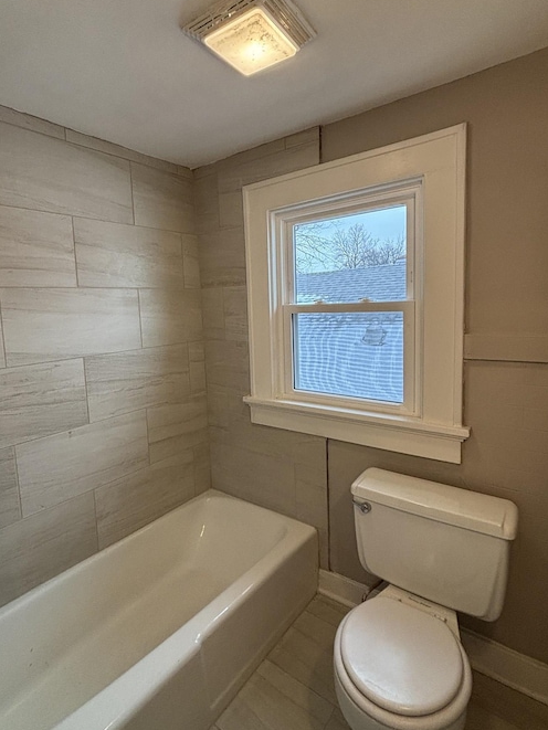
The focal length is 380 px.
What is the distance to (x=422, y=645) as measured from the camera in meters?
1.26

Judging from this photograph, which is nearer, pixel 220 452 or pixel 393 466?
pixel 393 466

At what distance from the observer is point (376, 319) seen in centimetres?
174

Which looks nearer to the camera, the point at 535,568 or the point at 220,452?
the point at 535,568

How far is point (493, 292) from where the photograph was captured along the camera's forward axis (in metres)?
1.42

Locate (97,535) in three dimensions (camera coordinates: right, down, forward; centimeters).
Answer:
(-84, 79, 175)

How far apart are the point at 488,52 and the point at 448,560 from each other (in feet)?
5.60

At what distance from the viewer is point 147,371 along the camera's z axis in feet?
6.35

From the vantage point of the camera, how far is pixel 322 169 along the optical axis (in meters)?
1.68

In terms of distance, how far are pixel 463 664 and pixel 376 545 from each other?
16.8 inches

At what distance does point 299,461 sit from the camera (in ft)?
6.51

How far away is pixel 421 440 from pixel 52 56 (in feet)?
6.14

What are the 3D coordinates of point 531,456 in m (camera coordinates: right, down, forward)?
(0.90, 0.32, 1.44)

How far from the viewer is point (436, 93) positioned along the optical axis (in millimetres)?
1422

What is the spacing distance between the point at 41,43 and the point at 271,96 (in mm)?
780

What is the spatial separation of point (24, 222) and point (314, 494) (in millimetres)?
1788

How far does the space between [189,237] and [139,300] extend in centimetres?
51

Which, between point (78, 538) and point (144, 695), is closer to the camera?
point (144, 695)

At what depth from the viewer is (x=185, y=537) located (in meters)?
2.12

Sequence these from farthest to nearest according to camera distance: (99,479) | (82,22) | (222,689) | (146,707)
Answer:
(99,479) → (222,689) → (146,707) → (82,22)

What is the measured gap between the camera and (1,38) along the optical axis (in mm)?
976

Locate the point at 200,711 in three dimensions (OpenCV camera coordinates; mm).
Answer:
(-258, 1175, 1329)

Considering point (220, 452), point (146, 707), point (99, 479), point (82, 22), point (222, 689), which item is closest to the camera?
point (82, 22)
